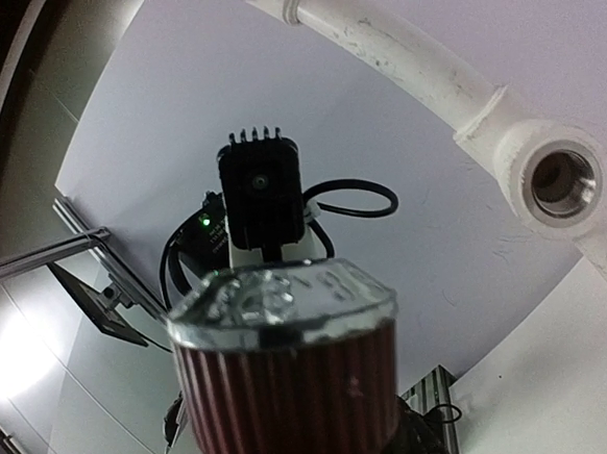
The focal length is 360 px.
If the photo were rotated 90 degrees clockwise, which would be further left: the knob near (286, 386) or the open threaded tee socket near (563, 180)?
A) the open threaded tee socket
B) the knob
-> B
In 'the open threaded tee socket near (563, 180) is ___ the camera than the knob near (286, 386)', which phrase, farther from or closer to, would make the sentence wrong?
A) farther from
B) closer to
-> B
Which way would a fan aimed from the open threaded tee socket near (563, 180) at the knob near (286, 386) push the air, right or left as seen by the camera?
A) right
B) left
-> B
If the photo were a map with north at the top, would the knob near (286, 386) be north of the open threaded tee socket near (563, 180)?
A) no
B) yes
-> A
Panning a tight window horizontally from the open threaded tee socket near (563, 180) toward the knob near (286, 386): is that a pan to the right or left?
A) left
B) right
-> A
